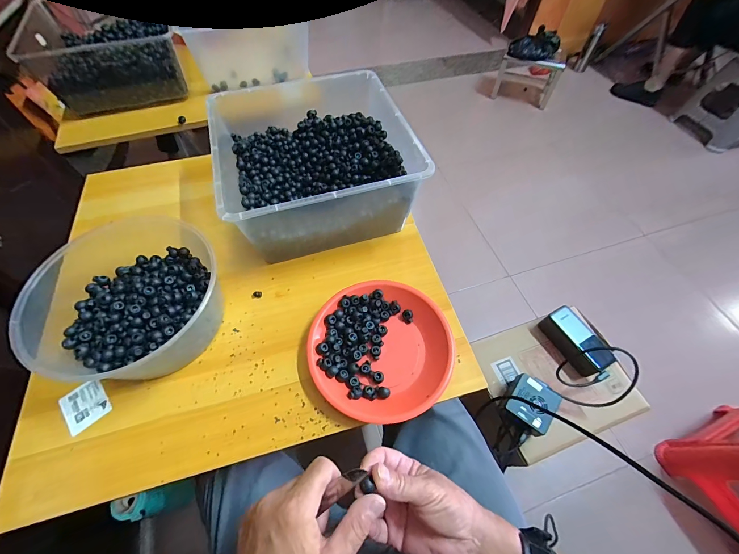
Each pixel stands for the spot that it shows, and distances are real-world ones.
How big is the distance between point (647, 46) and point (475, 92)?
73.7cm

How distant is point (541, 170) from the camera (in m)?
1.593

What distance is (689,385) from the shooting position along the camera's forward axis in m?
1.162

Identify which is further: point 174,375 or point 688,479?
point 688,479

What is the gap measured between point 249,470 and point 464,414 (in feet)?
1.133

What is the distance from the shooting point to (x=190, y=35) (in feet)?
2.476

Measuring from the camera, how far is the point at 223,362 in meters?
0.443

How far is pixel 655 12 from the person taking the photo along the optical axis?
1323 millimetres

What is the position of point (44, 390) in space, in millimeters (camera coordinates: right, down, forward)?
(-432, 151, 420)

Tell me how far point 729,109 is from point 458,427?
1600mm

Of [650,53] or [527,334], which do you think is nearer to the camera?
[527,334]

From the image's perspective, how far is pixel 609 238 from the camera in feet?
4.267

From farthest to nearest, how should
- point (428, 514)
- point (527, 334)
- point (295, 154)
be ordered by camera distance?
point (527, 334) > point (295, 154) > point (428, 514)

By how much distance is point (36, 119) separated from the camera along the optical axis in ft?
3.503

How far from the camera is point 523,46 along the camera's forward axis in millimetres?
1292

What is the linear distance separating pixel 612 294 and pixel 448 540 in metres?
1.285

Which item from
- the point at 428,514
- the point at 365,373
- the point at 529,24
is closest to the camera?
the point at 428,514

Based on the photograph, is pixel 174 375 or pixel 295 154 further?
pixel 295 154

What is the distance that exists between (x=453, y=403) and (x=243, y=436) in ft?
1.075

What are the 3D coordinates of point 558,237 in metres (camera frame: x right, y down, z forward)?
(0.939, -0.196, 1.569)

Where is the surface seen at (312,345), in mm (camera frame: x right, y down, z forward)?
(-78, 94, 435)

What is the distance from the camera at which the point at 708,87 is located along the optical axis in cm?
124.6

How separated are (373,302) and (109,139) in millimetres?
684
